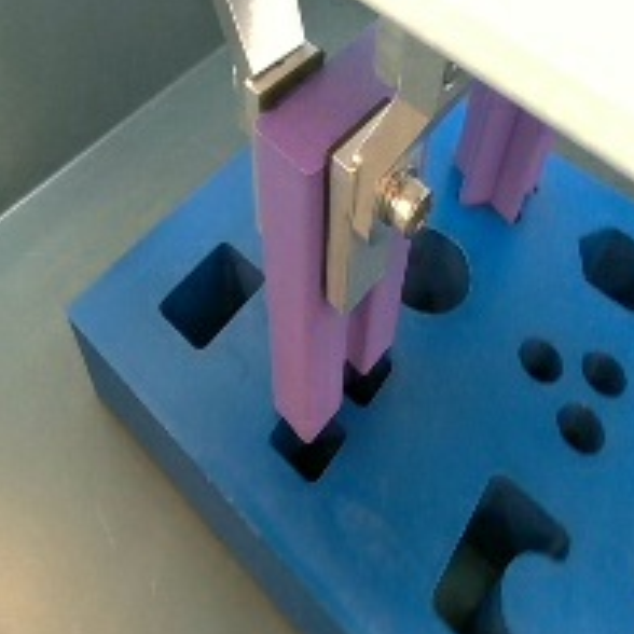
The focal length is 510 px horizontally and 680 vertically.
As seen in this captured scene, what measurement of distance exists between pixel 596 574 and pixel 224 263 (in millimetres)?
181

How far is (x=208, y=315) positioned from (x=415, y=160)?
6.17 inches

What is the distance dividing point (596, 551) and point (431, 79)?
14.7 centimetres

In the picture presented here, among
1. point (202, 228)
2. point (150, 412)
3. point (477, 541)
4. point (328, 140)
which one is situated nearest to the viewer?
point (328, 140)

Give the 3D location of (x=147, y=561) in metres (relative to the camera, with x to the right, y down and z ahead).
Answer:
(-0.074, 0.080, 0.213)

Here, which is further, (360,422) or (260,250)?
(260,250)

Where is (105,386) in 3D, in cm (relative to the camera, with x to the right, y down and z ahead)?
(-9.7, 2.4, 22.6)

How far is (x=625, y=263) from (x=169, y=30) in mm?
320

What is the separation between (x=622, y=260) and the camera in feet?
0.877

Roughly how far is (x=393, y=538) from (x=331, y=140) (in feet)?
0.354

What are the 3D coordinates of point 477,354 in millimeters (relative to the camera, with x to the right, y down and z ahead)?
(68, 12, 218)

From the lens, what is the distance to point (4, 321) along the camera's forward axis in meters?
0.270

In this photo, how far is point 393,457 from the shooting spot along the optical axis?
7.53 inches

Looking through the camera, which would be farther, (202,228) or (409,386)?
(202,228)

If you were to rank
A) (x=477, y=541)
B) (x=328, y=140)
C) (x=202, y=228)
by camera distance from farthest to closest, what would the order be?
(x=202, y=228) → (x=477, y=541) → (x=328, y=140)

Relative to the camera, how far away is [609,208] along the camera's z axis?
0.270 meters

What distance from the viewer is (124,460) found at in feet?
0.771

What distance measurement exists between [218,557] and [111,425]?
75mm

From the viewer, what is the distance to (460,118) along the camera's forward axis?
0.302m

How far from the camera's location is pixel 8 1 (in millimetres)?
285

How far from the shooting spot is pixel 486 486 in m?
0.192

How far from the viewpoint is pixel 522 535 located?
0.199 m

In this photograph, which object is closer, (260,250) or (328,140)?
(328,140)
